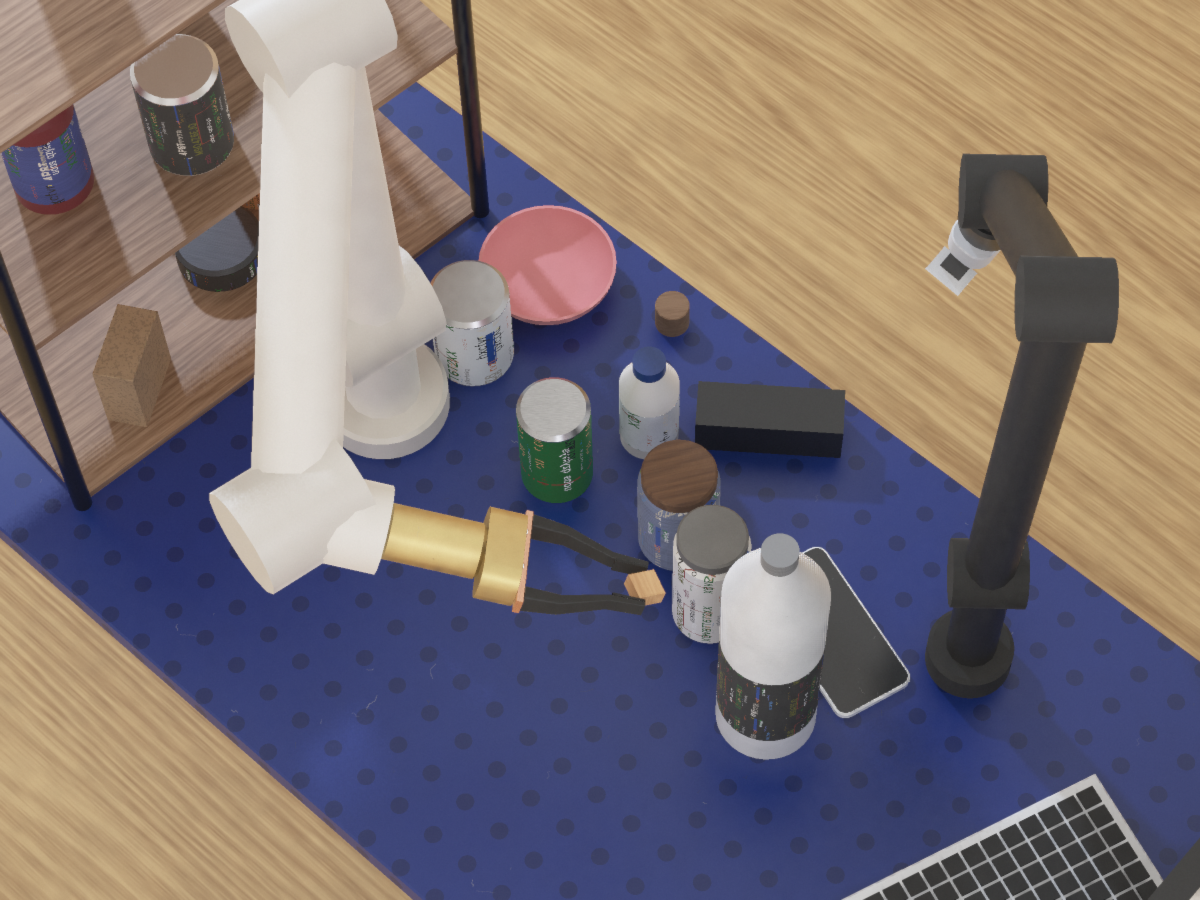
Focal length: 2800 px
[INFO] further back: point (397, 160) or the can at pixel (183, 106): point (397, 160)
[INFO] greater camera distance (the block at pixel (770, 419), point (1037, 210)): block at pixel (770, 419)
[INFO] depth to point (870, 712) (feet): 8.0
[INFO] depth at point (1168, 53) (feet): 13.0
[INFO] point (1087, 854) observed depth (feet): 7.8
[INFO] point (878, 881) range from camera (feet): 7.8
